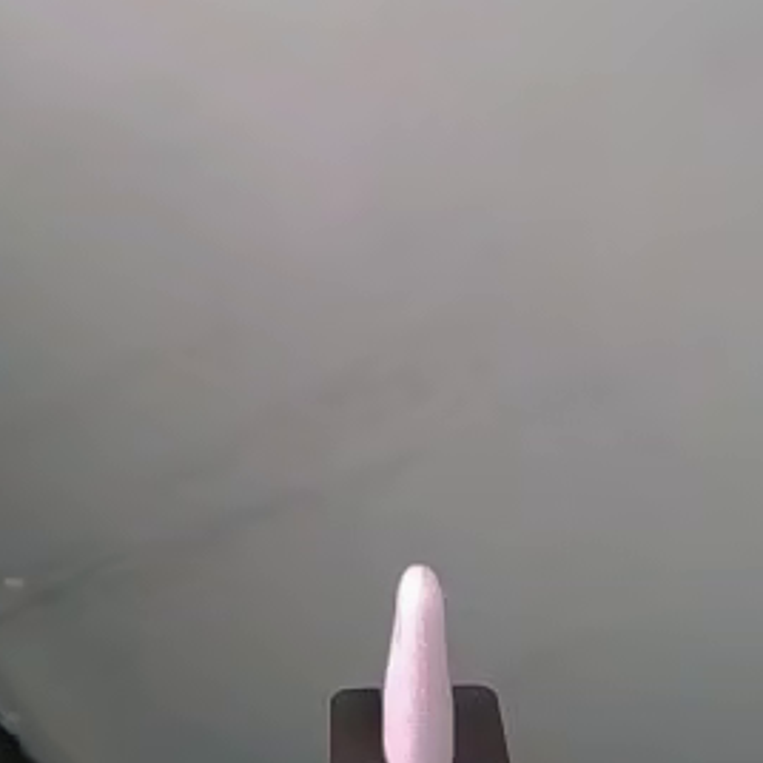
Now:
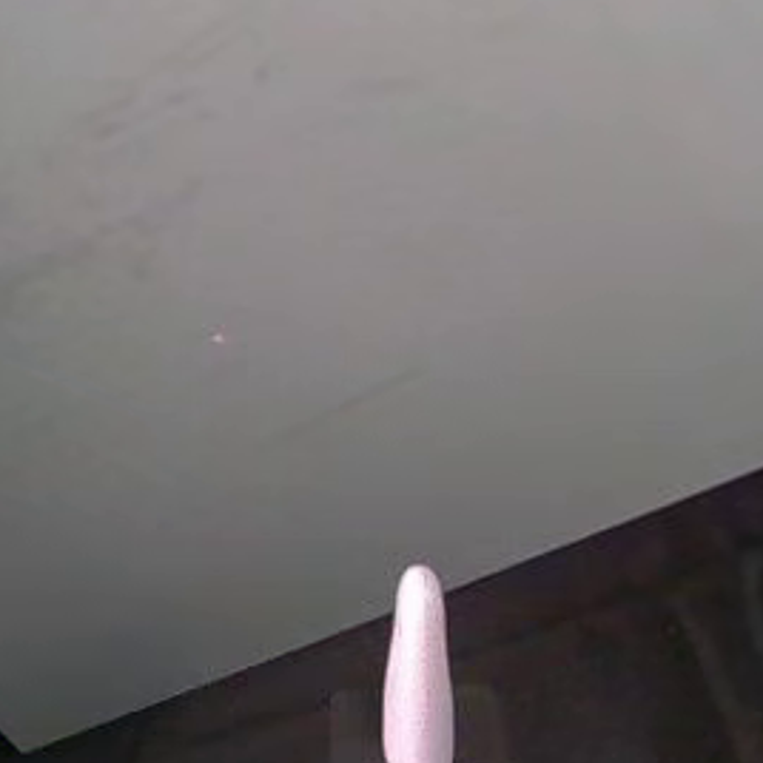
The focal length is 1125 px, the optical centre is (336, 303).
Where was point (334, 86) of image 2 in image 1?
[551, 377]
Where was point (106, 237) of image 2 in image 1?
[329, 490]
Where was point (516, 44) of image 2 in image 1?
[724, 353]
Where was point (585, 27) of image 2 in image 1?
out of view
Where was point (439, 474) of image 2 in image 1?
[625, 743]
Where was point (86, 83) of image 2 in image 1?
[328, 356]
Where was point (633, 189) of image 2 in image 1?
out of view
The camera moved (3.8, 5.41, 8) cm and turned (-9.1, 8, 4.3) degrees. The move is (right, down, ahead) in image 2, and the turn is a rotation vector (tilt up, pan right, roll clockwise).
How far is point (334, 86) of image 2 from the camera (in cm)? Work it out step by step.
Match in image 1: (551, 377)
Lens distortion: small
With the camera's turn undone = (551, 377) rotated by (9.1, -8, -4.3) degrees = (390, 188)
Parallax in y = 188 - 86 = 102 px
Pixels from centre = 188 - 303 = -115 px
Depth = (focal length * move down - pixels from centre * move ahead) / parallax = (1125 * 5.41 - (-115) * 8) / 102 = (6086.25 - (-920)) / 102 = 7006.25 / 102 = 68.7 cm
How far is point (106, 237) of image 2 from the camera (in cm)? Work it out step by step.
Match in image 1: (329, 490)
Lens distortion: small
With the camera's turn undone = (329, 490) rotated by (9.1, -8, -4.3) degrees = (179, 316)
Parallax in y = 316 - 237 = 79 px
Pixels from centre = 316 - 303 = 13 px
Depth = (focal length * move down - pixels from centre * move ahead) / parallax = (1125 * 5.41 - 13 * 8) / 79 = (6086.25 - 104) / 79 = 5982.25 / 79 = 75.7 cm
